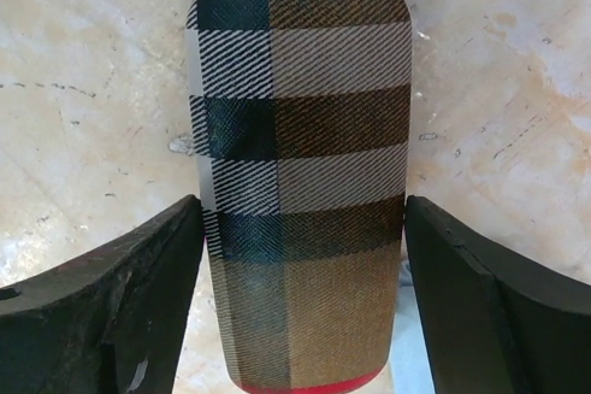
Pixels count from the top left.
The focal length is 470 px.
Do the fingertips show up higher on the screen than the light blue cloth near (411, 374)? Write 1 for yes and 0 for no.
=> 1
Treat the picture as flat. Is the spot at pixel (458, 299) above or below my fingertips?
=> below
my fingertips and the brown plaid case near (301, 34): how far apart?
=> roughly 58 mm
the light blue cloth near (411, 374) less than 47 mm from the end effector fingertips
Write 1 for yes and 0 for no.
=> 0
